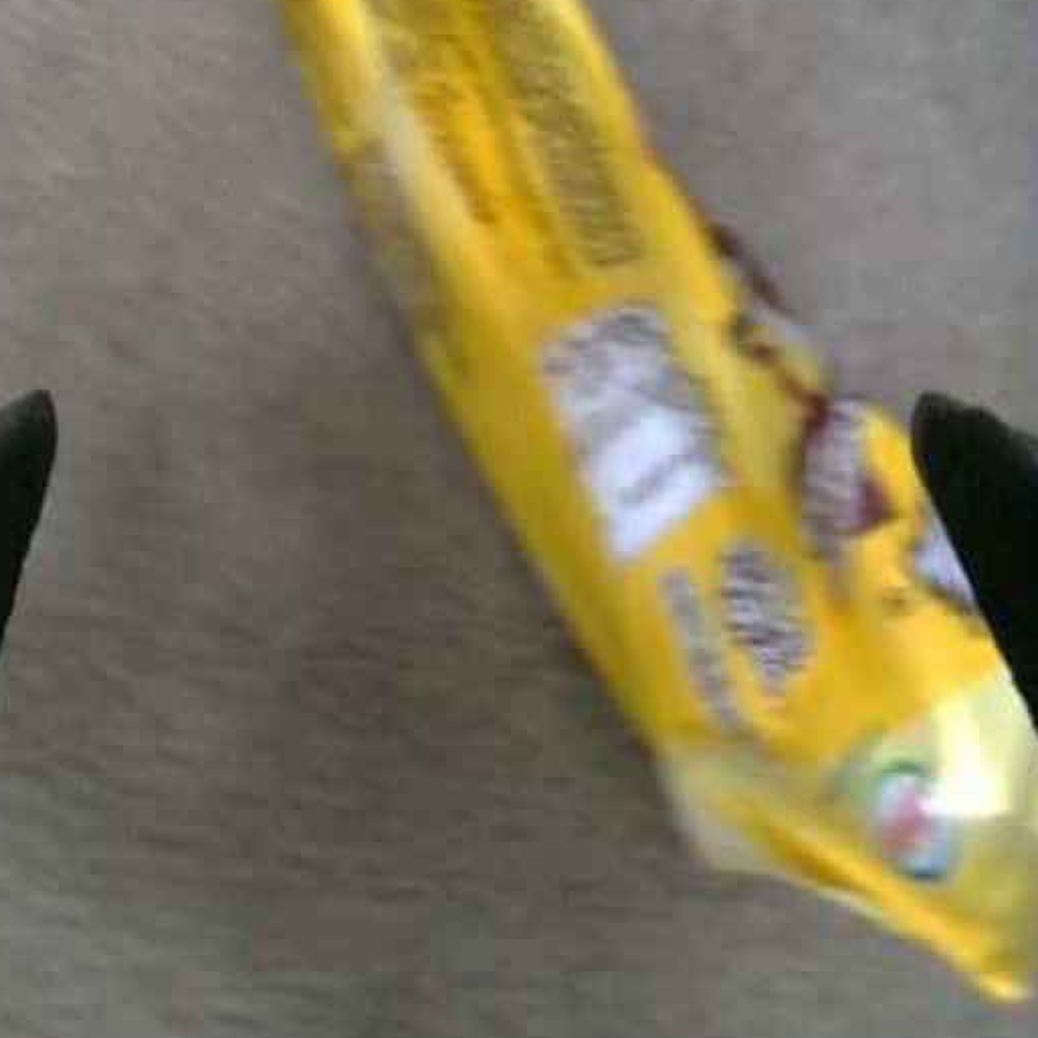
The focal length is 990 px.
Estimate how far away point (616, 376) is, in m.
0.16
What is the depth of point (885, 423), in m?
0.18
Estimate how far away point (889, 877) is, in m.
0.16
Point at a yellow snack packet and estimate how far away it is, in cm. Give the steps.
Pixel: (732, 530)
Endpoints: (468, 441), (762, 277)
Size in the image = sqrt((762 - 468)^2 + (441 - 277)^2) = 337 px
True size ≈ 5.8 cm
Distance = focal length * true size / size in the image = 990 * 5.8 / 337 = 17.0 cm
